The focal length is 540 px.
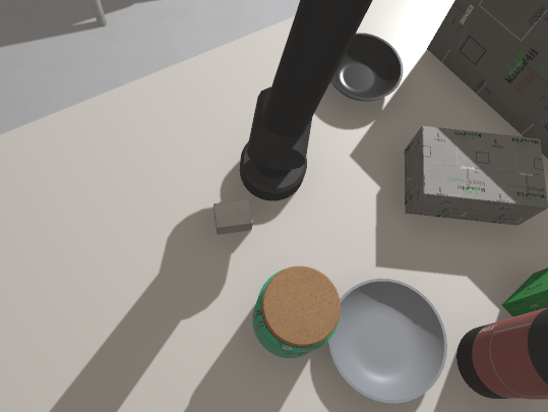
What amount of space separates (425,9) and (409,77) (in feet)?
0.394

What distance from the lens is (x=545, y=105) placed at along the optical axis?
652 millimetres

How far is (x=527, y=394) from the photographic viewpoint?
510 mm

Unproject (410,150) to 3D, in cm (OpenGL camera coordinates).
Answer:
(16.6, 6.9, -66.6)

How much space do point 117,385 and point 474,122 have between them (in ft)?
1.762

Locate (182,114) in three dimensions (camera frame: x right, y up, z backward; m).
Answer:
(-0.116, 0.116, -0.681)

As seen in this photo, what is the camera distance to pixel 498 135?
24.91 inches

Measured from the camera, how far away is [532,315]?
1.609 ft

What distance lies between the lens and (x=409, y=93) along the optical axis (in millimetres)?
721

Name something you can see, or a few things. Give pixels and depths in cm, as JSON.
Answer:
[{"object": "box", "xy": [474, 176], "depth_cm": 61.3}, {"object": "jar", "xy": [296, 311], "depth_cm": 50.6}, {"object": "block", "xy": [233, 217], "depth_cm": 61.2}, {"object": "bowl", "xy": [368, 69], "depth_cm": 72.3}]

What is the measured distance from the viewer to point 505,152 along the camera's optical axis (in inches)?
24.66

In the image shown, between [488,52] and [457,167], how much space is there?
16.4 centimetres

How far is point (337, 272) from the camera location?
2.074 feet

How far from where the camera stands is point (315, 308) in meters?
0.508
